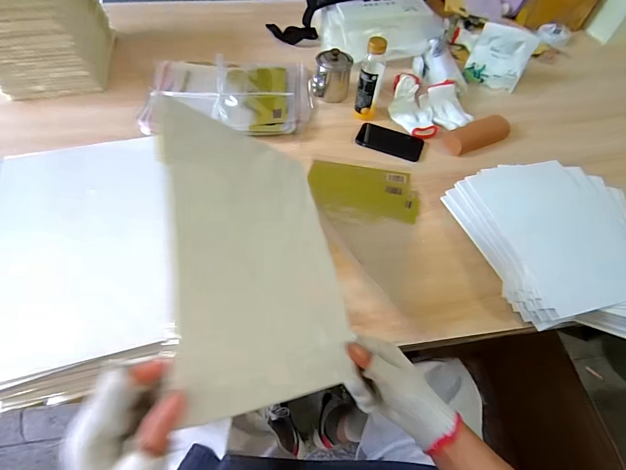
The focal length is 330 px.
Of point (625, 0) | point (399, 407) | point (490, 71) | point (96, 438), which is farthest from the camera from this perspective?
point (625, 0)

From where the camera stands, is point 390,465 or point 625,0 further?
point 625,0

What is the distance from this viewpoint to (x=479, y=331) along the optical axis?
51.9 centimetres

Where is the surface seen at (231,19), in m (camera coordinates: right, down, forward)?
(-0.254, -0.672, 1.027)

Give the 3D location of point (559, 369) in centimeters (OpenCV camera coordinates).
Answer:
(60.9, 33.2, 81.2)

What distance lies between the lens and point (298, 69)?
0.866m

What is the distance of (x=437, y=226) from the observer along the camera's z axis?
0.636 m

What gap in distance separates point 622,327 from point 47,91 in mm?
1252

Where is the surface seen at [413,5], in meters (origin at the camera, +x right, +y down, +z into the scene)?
(0.274, -0.628, 0.903)

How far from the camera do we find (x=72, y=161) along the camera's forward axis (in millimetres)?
440

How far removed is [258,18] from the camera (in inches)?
39.86

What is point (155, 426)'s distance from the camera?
21.9cm

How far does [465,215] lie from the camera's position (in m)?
0.633

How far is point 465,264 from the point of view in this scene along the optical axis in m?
0.594

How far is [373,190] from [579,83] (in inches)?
31.54

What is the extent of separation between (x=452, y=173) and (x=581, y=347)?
109.1cm

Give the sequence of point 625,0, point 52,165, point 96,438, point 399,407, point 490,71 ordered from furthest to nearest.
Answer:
point 625,0 → point 490,71 → point 52,165 → point 399,407 → point 96,438

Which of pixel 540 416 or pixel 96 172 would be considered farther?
pixel 540 416

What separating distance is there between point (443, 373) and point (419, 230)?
10.49 inches

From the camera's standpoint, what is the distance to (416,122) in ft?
2.551

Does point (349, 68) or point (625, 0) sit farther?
point (625, 0)

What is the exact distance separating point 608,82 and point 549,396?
2.787 ft

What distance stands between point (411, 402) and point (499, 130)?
635 millimetres
